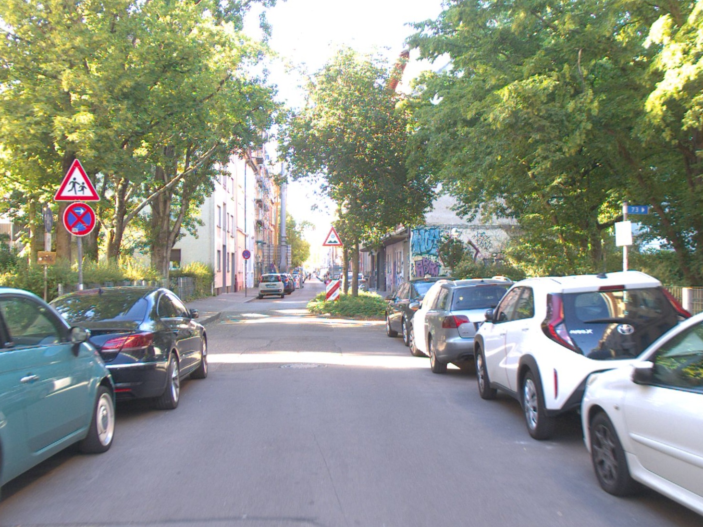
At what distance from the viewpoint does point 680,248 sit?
17.0 m

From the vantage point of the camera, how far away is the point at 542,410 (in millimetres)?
7232

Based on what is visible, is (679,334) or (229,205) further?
(229,205)

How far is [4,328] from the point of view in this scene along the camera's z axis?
17.4ft

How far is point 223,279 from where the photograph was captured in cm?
5233

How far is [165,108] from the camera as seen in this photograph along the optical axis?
2191cm

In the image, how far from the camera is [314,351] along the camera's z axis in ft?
51.6

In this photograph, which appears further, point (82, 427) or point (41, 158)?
point (41, 158)

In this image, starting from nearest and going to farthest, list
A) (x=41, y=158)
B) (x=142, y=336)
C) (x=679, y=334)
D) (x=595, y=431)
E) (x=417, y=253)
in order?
1. (x=679, y=334)
2. (x=595, y=431)
3. (x=142, y=336)
4. (x=41, y=158)
5. (x=417, y=253)

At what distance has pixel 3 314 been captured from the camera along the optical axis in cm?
522

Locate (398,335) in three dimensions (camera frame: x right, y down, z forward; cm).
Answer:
(121, 178, 2016)

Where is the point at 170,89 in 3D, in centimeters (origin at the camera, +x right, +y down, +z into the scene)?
(-490, -448, 2093)

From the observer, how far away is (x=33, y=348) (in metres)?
5.58

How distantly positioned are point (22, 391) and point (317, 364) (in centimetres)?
805

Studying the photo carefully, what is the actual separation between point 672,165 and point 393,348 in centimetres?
881

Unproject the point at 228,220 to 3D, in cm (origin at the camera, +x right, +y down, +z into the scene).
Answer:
(-905, -306, 5708)

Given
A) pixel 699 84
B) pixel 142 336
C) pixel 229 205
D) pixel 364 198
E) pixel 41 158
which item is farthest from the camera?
pixel 229 205

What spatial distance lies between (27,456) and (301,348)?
11.1 metres

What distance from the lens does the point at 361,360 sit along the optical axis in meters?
14.2

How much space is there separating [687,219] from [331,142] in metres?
19.1

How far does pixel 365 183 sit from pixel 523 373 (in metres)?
24.0

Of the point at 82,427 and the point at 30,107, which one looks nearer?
the point at 82,427

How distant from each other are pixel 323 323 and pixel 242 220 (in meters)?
44.6
